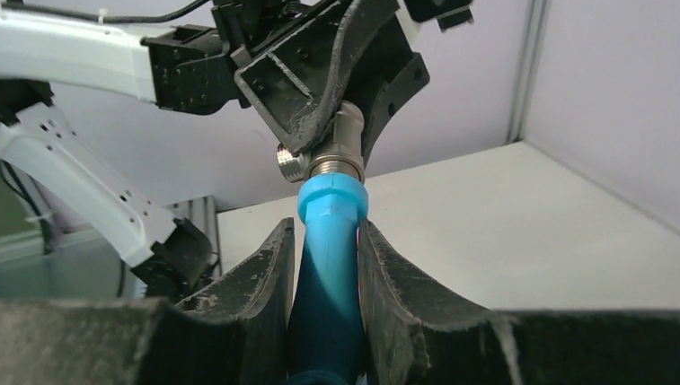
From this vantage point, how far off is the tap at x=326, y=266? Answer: 11.7 cm
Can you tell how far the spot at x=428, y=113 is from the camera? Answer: 84.9 cm
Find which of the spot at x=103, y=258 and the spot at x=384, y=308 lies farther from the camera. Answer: The spot at x=103, y=258
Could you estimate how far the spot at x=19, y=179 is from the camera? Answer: 66.2 cm
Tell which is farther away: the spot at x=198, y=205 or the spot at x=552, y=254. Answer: The spot at x=198, y=205
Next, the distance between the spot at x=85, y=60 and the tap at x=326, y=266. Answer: 31.5 cm
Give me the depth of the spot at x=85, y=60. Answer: 31.3 cm
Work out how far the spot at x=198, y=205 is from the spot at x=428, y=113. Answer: 52.1 cm
